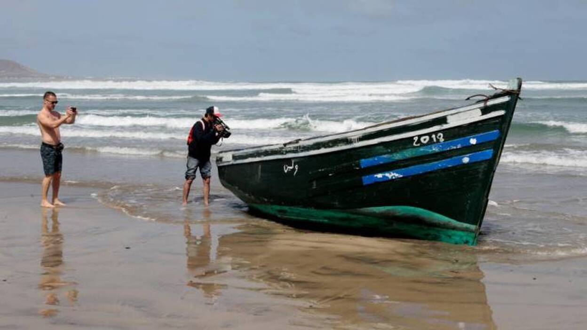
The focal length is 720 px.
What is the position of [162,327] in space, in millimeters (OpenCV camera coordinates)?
(-774, 957, 4246)

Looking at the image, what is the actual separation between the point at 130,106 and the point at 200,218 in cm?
2610

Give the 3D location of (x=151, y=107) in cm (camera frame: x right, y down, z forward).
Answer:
(-645, -262, 3281)

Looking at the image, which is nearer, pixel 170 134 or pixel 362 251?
pixel 362 251

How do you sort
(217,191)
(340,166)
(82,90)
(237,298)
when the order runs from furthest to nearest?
(82,90)
(217,191)
(340,166)
(237,298)

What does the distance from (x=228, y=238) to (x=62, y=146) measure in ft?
9.54

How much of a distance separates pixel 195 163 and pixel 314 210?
200cm

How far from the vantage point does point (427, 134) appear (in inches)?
262

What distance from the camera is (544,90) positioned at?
151ft

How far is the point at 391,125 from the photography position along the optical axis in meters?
6.79

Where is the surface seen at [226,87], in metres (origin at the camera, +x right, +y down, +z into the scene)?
(-5.46, -6.39, 59.19)

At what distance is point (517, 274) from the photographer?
575 cm

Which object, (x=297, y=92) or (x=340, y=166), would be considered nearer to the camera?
(x=340, y=166)

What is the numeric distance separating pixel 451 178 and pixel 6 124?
20.1 meters

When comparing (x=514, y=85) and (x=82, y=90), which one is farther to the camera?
(x=82, y=90)

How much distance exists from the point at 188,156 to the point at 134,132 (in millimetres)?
11638

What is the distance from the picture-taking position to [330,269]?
5793 millimetres

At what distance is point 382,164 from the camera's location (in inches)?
273

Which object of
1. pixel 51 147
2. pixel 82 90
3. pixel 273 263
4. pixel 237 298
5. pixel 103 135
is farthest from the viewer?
pixel 82 90

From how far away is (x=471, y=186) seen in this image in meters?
6.71

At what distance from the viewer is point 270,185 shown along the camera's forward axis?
802 centimetres

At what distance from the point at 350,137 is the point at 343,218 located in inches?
35.4

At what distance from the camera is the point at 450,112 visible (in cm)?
649
